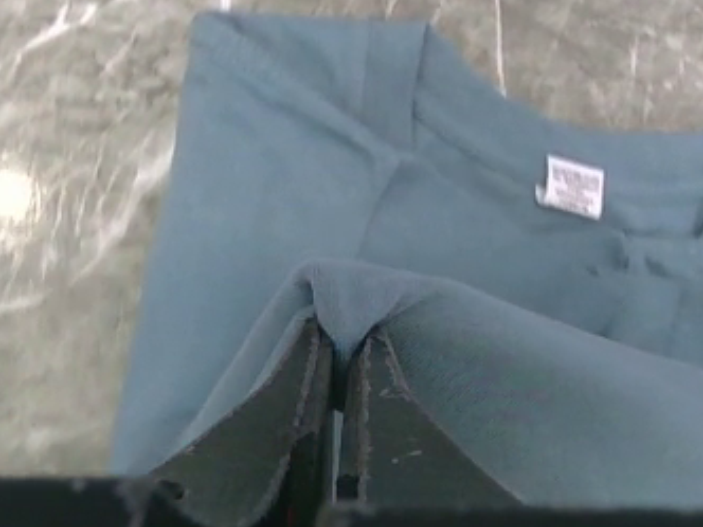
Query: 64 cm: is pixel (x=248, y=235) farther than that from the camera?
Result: No
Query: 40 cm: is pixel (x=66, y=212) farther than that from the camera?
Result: No
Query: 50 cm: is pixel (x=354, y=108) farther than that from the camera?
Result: No
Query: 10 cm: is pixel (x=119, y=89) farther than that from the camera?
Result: Yes
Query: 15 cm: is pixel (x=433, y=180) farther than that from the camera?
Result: Yes
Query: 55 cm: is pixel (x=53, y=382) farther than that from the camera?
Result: No
